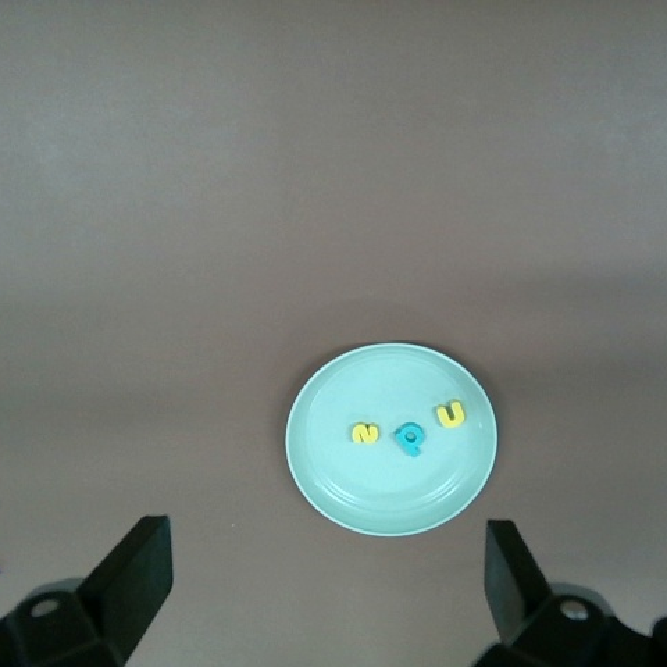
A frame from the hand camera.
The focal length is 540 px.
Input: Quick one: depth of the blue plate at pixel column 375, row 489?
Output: That's 539 mm.
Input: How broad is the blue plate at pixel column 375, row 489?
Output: I'd estimate 198 mm.
